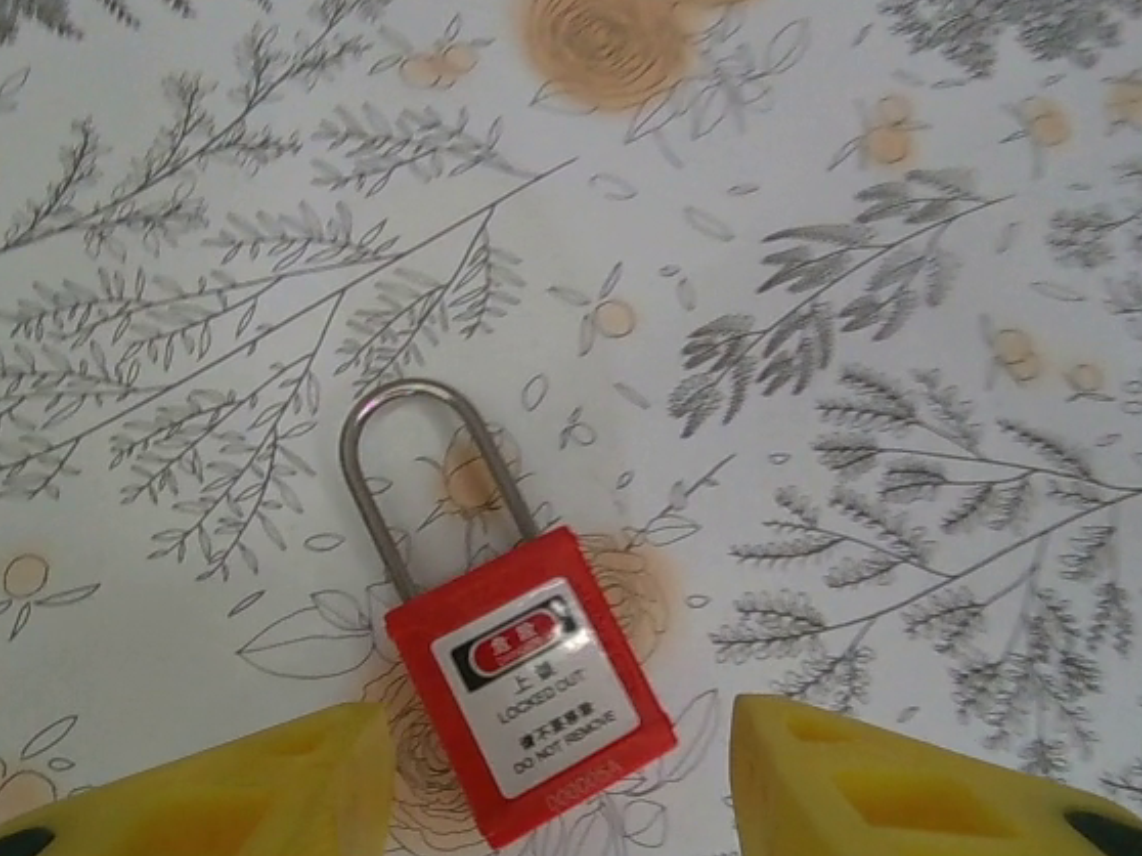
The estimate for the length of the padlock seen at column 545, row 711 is 0.086 meters.
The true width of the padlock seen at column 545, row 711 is 0.037 meters.
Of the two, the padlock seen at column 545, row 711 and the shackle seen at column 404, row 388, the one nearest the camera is the padlock.
